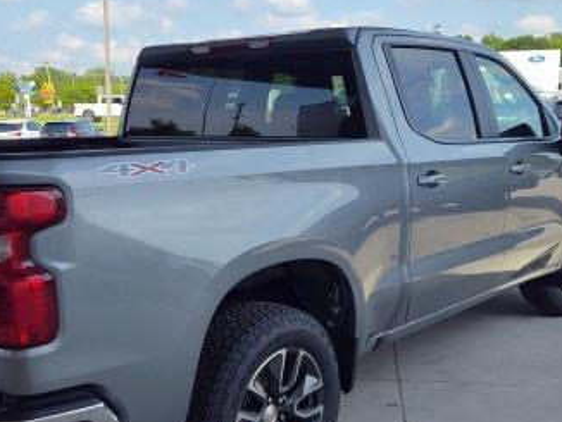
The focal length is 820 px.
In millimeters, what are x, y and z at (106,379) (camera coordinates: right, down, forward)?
(-513, 494, 2336)

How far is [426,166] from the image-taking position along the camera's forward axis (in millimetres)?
3820

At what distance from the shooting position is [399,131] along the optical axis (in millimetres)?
3738

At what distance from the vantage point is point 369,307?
11.7 feet

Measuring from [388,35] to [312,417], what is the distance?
1.83 m

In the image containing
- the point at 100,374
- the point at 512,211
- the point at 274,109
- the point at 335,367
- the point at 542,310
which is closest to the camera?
the point at 100,374

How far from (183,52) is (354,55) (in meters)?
1.03

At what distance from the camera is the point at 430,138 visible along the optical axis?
3.94 m

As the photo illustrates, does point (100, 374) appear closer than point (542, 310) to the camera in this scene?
Yes

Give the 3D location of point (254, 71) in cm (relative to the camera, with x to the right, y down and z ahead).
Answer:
(-13, -67, 403)

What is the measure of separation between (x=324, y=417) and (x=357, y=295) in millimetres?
536

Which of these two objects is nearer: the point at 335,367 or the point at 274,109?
the point at 335,367

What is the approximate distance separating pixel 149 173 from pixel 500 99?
286 centimetres

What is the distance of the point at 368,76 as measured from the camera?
145 inches

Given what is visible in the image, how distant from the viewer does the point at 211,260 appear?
104 inches

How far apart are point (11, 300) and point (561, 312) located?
183 inches

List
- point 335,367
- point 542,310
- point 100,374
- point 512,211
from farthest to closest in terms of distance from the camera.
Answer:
point 542,310, point 512,211, point 335,367, point 100,374

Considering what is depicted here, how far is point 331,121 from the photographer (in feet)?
12.3

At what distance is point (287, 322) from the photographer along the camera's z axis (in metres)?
2.97

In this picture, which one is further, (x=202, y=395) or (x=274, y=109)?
(x=274, y=109)

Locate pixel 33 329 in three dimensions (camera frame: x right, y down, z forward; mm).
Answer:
(-674, 323, 2172)

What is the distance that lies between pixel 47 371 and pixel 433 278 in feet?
7.52

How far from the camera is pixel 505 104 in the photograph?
4784mm
